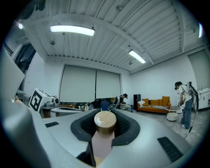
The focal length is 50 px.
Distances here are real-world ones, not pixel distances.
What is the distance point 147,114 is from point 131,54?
289.6 centimetres

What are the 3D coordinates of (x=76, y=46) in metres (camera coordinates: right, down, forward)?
(-1.174, -1.458, 1.501)

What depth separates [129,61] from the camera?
264.4 cm

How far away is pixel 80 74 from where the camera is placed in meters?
2.443

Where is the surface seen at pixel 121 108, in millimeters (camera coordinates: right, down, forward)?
(779, 1238, 2232)

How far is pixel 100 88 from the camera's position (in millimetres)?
2780

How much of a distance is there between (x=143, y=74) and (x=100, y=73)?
293.4 centimetres

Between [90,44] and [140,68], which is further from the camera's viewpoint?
[140,68]

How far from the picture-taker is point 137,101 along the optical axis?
8.754 feet

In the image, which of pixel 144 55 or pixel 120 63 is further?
pixel 120 63

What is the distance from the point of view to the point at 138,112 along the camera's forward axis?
2.301 m

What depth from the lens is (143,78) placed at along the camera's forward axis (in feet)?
9.475

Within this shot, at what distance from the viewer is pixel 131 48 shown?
1.695 meters

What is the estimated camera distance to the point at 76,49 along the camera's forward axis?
1.654 m

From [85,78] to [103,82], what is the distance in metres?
1.098

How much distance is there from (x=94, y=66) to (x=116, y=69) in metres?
1.560

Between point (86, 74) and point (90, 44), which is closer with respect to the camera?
point (90, 44)
